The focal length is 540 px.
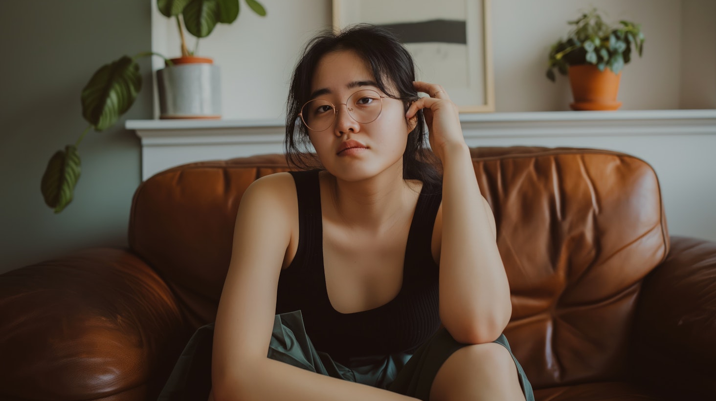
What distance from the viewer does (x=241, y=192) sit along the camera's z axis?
1.57 m

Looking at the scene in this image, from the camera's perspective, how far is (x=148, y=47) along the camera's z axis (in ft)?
6.42

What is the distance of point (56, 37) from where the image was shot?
1.96 metres

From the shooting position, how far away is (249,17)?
2.15 m

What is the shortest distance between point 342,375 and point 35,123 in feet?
5.05

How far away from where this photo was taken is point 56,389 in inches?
38.2

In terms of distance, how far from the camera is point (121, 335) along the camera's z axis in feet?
3.63

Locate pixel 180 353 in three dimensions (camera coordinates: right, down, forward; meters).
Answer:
(-0.45, 0.39, 1.37)

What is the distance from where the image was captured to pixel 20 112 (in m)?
1.98

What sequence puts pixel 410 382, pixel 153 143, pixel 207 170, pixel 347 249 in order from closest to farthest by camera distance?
pixel 410 382
pixel 347 249
pixel 207 170
pixel 153 143

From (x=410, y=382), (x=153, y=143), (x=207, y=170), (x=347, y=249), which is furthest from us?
(x=153, y=143)

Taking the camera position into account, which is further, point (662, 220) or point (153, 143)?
point (153, 143)

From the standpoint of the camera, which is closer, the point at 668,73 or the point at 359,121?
the point at 359,121

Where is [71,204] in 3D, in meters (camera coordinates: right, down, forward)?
(-1.06, 0.02, 2.00)

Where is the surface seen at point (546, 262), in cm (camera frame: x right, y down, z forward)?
(52, 17, 147)

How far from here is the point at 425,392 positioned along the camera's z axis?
1.01 meters

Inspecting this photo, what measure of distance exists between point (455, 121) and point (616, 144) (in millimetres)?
1097

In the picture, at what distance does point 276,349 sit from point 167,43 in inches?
59.6

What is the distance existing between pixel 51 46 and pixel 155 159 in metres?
0.56

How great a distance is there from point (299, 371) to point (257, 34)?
1555 millimetres

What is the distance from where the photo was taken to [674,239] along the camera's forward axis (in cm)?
160

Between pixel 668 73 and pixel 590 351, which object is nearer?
pixel 590 351

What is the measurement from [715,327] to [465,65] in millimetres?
1276
